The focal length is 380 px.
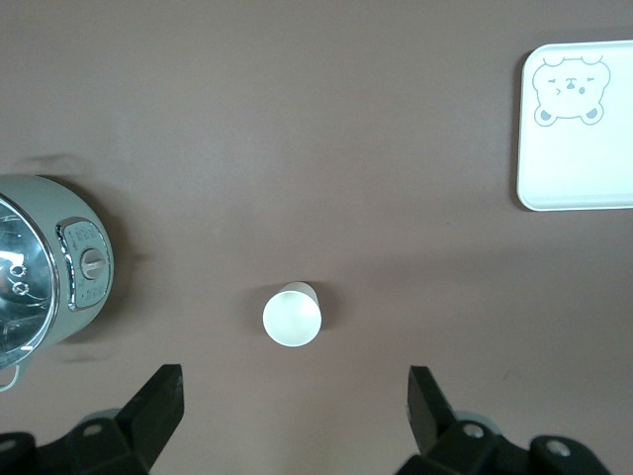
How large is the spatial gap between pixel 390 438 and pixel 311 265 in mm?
314

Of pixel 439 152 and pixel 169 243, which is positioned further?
pixel 169 243

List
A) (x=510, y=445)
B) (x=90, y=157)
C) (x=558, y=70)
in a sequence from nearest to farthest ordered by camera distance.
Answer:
1. (x=510, y=445)
2. (x=558, y=70)
3. (x=90, y=157)

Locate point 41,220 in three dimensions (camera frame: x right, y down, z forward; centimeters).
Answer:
(-33.5, -2.6, 45.7)

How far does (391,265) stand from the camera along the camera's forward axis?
0.57 m

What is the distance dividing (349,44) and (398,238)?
0.920 feet

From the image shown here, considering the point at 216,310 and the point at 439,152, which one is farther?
the point at 216,310

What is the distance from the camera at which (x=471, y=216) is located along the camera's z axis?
0.56 meters

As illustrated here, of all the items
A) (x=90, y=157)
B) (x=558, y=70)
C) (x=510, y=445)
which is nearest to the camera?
(x=510, y=445)

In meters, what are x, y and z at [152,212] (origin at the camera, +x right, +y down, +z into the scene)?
(-0.250, -0.044, 0.572)

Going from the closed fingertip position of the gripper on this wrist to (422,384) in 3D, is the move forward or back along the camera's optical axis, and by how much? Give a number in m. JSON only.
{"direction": "back", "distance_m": 0.032}

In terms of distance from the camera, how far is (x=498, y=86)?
52.5 cm

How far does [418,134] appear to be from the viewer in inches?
21.25

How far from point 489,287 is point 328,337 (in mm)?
253

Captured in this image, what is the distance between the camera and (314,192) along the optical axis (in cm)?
55.8

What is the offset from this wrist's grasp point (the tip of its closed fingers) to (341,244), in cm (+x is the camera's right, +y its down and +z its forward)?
(4.3, -5.8, 40.5)

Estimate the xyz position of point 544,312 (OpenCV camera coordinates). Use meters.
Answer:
(0.339, 0.106, 0.574)

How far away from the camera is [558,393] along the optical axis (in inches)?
23.39

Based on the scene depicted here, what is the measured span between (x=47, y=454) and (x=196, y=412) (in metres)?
0.58

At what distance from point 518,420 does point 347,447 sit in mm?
277

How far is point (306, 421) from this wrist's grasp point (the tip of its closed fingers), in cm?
50.8

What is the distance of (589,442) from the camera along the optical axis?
1.989 ft

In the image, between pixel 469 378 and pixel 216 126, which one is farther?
pixel 469 378

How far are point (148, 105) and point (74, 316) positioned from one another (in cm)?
30.7

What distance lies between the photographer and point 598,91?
1.704ft

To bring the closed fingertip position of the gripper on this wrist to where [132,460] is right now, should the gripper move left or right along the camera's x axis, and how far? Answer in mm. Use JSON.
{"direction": "left", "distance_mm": 32}

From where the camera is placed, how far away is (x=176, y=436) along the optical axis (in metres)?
0.63
